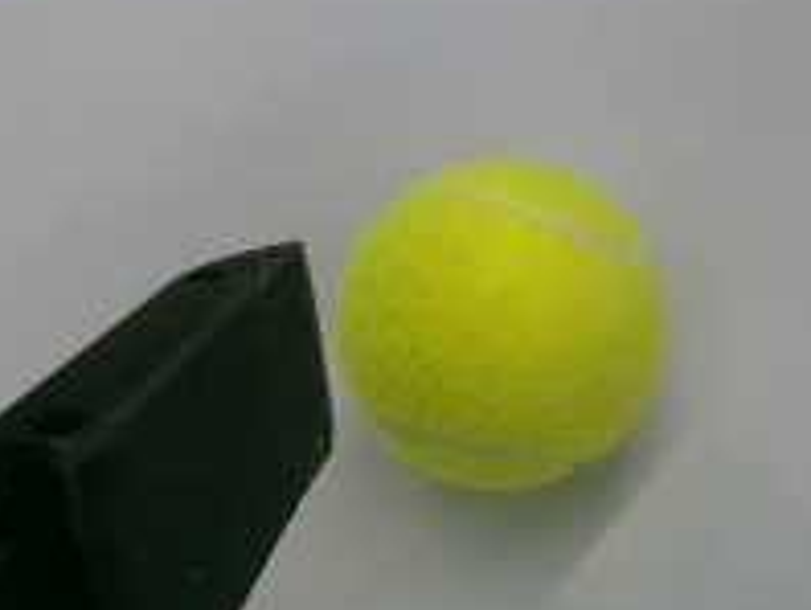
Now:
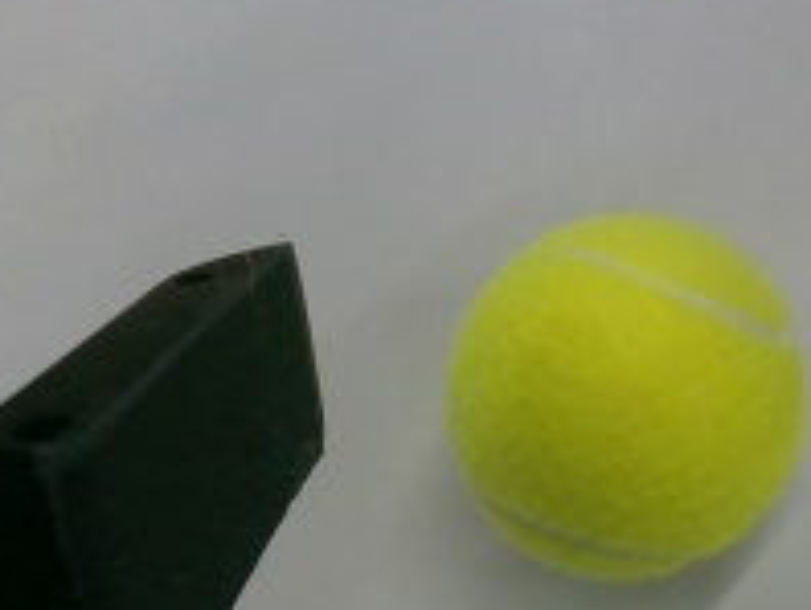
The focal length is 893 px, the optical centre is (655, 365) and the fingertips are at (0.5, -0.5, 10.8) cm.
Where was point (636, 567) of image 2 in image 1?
[513, 469]
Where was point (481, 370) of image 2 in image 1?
[359, 288]
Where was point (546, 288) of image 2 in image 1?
[417, 211]
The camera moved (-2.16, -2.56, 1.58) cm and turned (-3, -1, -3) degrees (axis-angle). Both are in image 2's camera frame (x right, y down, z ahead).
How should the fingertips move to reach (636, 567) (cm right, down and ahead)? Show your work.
Same point in image 1: (513, 469)
Lens distortion: small
With the camera's turn undone = (513, 469) rotated by (3, 1, 3) degrees = (526, 415)
Disparity in y = 415 − 567 = -152 px
Pixels from centre = 415 − 365 = 50 px
Depth = (focal length × move down − pixels from centre × move ahead) / disparity = (893 × (-2.56) − 50 × 1.58) / (-152) = (-2286.08 − 79) / (-152) = -2365.08 / (-152) = 15.6 cm
Right of the camera = (x − centre x) × depth / focal length = (636 − 655) × 15.6 / 893 = -0.3 cm
Down from the camera = (y − centre y) × depth / focal length = (567 − 365) × 15.6 / 893 = 3.5 cm
From the fingertips = (right, down, depth) − fingertips = (-0.3, 3.5, 15.6) − (0.5, -0.5, 10.8) = (-0.8, 4.0, 4.8) cm
If I closed now, would that point be between the fingertips? no
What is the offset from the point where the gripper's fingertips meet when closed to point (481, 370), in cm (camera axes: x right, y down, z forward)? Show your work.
Same point in image 1: (359, 288)
Lens distortion: small
With the camera's turn undone = (359, 288) rotated by (3, 1, 3) degrees = (380, 226)
Disparity in y = 226 − 370 = -144 px
Pixels from centre = 226 − 365 = -139 px
Depth = (focal length × move down − pixels from centre × move ahead) / disparity = (893 × (-2.56) − (-139) × 1.58) / (-144) = (-2286.08 − (-219.62)) / (-144) = -2066.46 / (-144) = 14.4 cm
Right of the camera = (x − centre x) × depth / focal length = (481 − 655) × 14.4 / 893 = -2.8 cm
Down from the camera = (y − centre y) × depth / focal length = (370 − 365) × 14.4 / 893 = 0.1 cm
From the fingertips = (right, down, depth) − fingertips = (-2.8, 0.1, 14.4) − (0.5, -0.5, 10.8) = (-3.3, 0.6, 3.6) cm
If I closed now, would that point be between the fingertips? no
